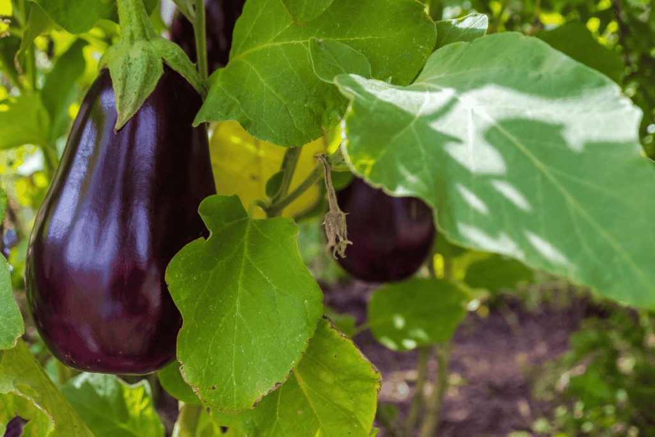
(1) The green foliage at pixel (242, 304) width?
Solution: 7.7 cm
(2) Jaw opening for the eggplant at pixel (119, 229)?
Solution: 9.3 cm
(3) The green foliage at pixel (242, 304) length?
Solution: 11.2 cm
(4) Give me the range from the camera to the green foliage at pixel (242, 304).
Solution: 41.8 cm
